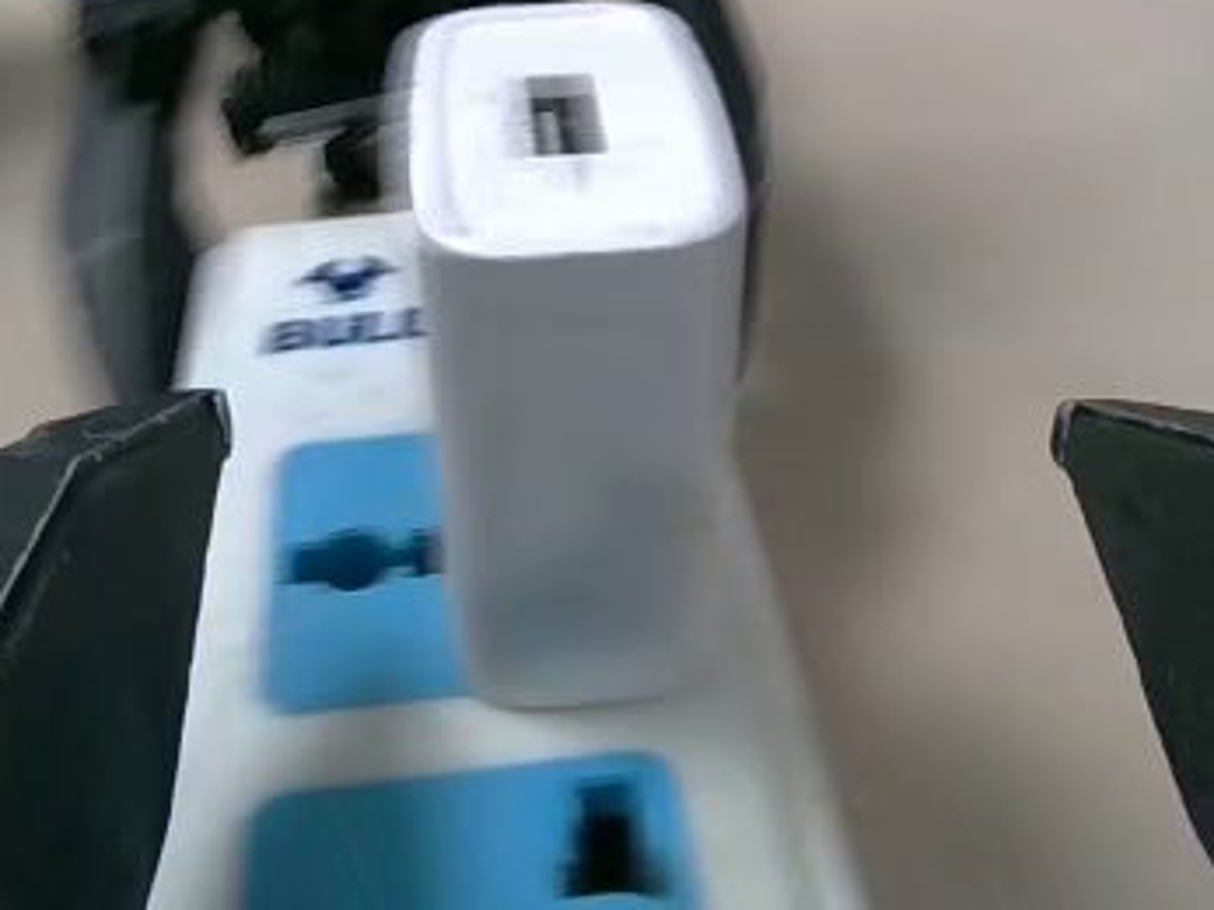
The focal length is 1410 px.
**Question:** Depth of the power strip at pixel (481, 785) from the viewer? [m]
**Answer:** approximately 0.110 m

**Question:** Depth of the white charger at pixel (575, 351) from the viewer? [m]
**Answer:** approximately 0.099 m

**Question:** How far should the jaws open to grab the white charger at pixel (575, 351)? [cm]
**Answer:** approximately 2.2 cm

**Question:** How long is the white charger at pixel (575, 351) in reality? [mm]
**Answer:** approximately 59 mm

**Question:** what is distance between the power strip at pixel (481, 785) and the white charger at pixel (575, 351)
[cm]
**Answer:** approximately 3.7 cm

